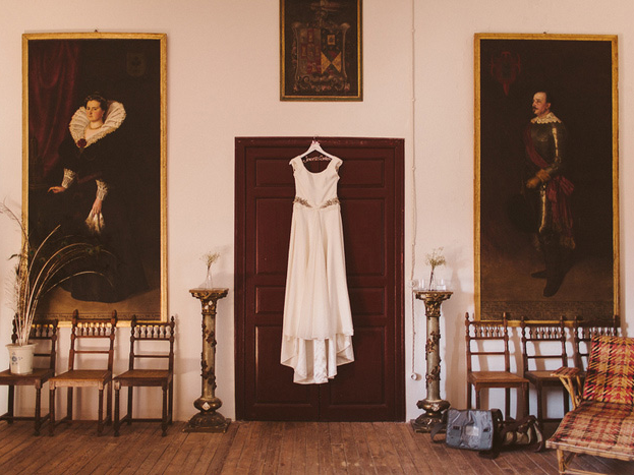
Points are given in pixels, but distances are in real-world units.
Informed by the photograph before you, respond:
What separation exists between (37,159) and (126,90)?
3.34 feet

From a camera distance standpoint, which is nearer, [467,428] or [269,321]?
[467,428]

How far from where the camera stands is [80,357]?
5.16 meters

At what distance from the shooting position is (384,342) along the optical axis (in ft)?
16.9

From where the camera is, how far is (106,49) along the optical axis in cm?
518

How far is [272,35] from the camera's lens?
17.0 ft

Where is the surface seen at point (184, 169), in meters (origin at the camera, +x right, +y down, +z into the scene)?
(-1.20, -0.62, 5.18)

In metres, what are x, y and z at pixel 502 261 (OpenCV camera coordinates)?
(1.67, 0.22, 5.19)

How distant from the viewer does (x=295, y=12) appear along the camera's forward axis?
5198 mm

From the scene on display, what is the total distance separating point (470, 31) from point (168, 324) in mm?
3805

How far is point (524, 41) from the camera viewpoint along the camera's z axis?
5.23 m

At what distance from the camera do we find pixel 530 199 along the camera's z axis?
17.1ft

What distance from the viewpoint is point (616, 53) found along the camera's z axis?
5.22 meters

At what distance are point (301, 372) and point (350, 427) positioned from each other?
646 mm

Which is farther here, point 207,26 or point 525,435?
point 207,26

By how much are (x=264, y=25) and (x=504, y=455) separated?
161 inches

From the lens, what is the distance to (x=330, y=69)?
17.0 ft

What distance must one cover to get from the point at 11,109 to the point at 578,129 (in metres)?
5.15

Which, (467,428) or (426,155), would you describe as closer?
(467,428)

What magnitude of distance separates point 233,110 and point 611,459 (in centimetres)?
413

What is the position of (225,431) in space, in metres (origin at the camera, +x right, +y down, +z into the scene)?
(-0.76, 1.62, 4.79)
